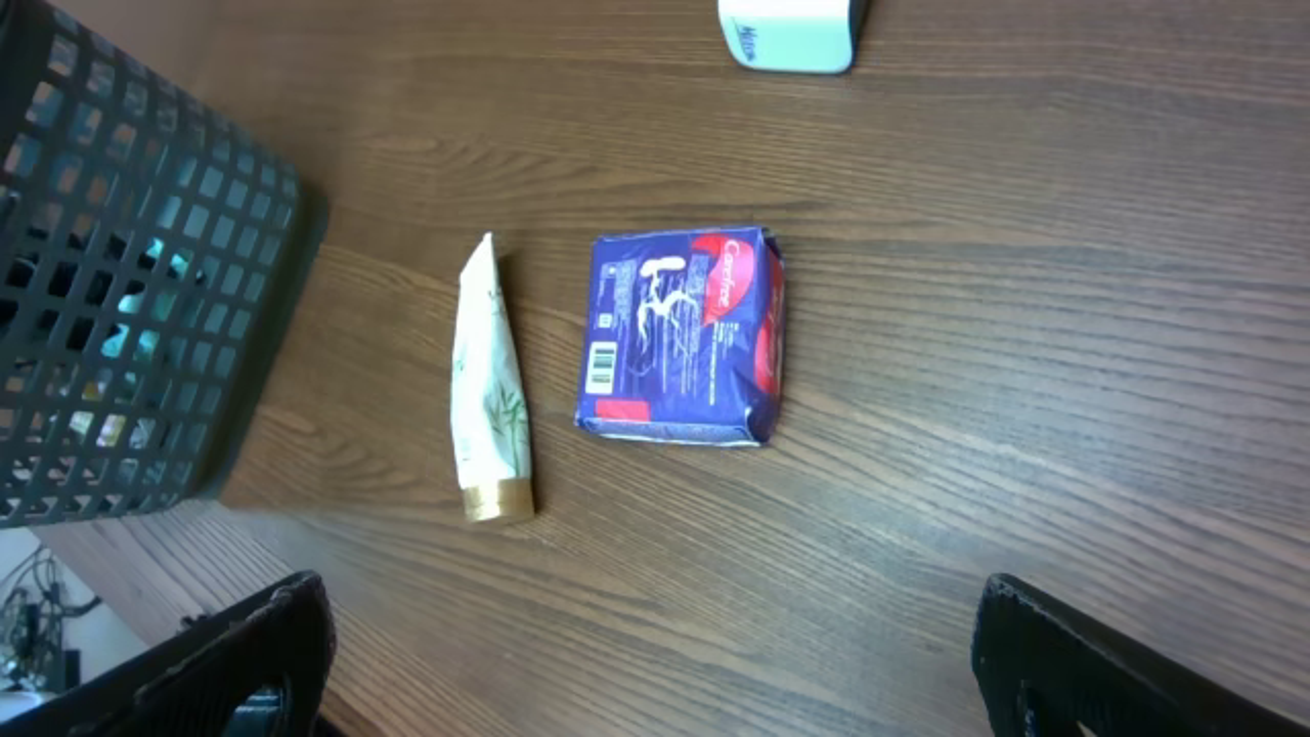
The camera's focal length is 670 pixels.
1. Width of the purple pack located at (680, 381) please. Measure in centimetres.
12.4
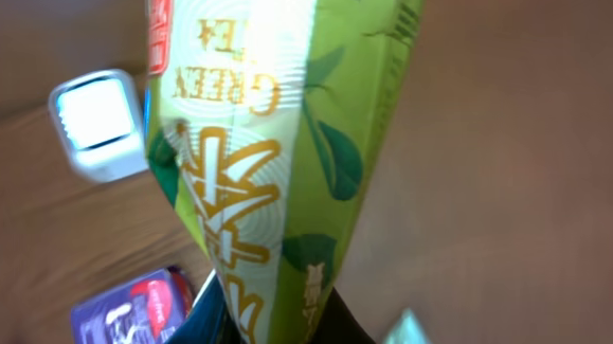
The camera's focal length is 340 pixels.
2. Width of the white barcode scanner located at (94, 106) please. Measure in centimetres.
10.2
